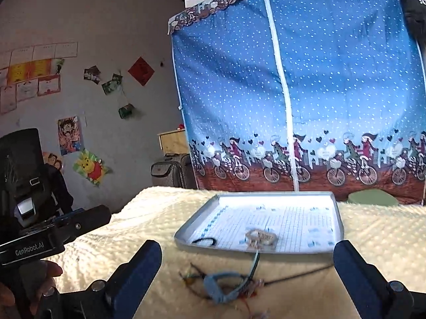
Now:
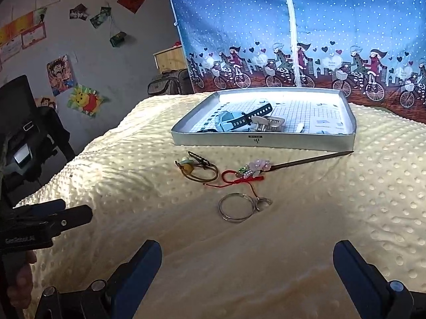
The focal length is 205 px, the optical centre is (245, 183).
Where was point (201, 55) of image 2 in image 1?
[203, 143]
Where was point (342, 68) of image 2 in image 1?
[336, 157]
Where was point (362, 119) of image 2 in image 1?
[352, 223]
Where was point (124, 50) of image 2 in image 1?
[131, 123]
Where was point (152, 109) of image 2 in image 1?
[155, 201]
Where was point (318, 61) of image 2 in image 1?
[313, 152]
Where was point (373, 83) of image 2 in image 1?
[365, 167]
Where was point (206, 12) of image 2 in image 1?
[209, 99]
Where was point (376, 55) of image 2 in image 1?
[367, 139]
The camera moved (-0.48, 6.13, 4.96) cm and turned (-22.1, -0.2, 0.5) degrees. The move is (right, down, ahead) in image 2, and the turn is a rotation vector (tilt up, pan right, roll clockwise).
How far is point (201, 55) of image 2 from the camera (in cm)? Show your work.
In image 1: (203, 143)
Lens distortion: too large to triangulate
Depth ≈ 107.9 cm
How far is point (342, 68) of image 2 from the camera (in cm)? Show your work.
In image 1: (336, 157)
Lens distortion: too large to triangulate
Depth ≈ 76.7 cm
